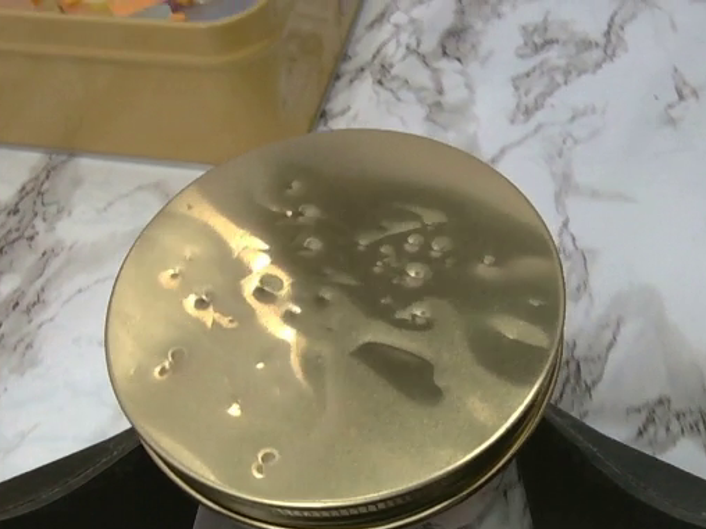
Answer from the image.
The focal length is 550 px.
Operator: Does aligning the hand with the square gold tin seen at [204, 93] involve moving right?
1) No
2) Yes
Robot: 1) No
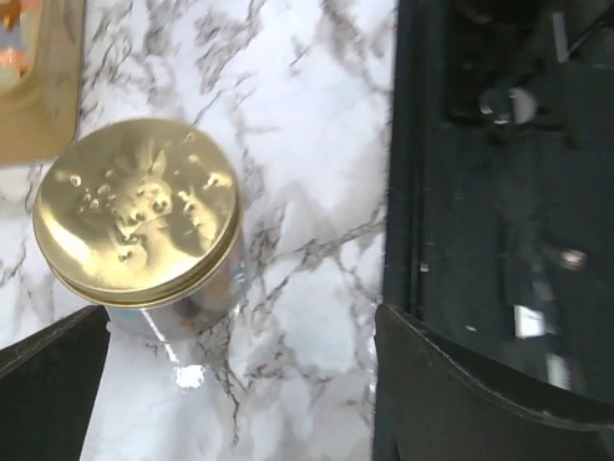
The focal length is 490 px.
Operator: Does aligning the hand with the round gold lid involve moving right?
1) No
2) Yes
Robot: 1) No
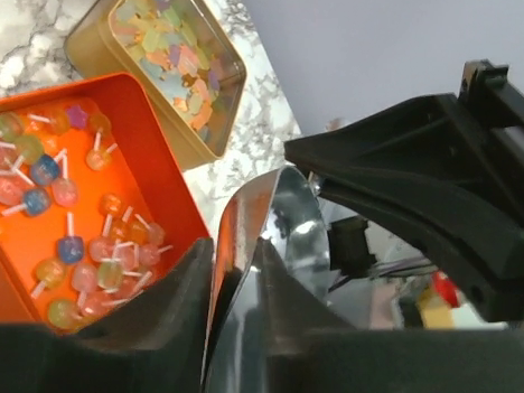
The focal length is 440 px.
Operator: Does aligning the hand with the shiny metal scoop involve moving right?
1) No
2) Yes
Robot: 2) Yes
